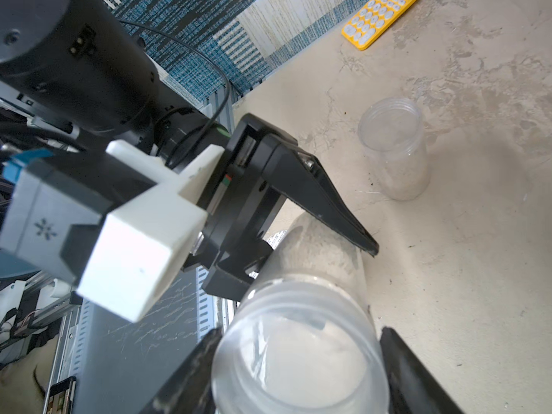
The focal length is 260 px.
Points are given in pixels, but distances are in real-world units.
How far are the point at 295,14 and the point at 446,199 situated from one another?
51.4 centimetres

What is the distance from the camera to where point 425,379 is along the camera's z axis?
0.068m

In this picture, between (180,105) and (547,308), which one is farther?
(547,308)

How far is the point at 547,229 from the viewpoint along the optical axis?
0.245 metres

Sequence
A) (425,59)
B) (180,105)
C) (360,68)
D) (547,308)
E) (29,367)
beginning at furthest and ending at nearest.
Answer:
1. (29,367)
2. (360,68)
3. (425,59)
4. (547,308)
5. (180,105)

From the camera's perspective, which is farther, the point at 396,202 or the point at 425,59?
the point at 425,59

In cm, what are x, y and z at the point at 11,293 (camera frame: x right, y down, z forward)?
(-76.0, 23.4, 83.7)

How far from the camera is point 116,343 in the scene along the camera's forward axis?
0.574 meters

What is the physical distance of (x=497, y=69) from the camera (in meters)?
0.324

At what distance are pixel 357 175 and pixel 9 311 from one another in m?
1.011

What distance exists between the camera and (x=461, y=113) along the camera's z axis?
0.333m

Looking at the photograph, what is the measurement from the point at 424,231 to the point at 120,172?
329mm

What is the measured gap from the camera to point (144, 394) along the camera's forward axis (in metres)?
0.485

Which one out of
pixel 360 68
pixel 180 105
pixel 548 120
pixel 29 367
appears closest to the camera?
pixel 180 105

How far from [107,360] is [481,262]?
0.687 metres

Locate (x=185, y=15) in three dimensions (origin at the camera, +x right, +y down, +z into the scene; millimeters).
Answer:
(-189, -379, 562)

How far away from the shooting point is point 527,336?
23.1cm

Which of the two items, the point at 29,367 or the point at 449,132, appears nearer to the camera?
the point at 449,132

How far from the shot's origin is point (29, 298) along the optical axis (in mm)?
832

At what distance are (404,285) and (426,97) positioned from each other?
264 millimetres

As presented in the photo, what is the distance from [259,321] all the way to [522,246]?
321mm

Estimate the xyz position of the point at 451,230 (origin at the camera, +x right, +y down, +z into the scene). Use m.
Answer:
(0.214, 0.026, 0.296)

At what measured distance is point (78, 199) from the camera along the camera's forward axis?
0.254ft
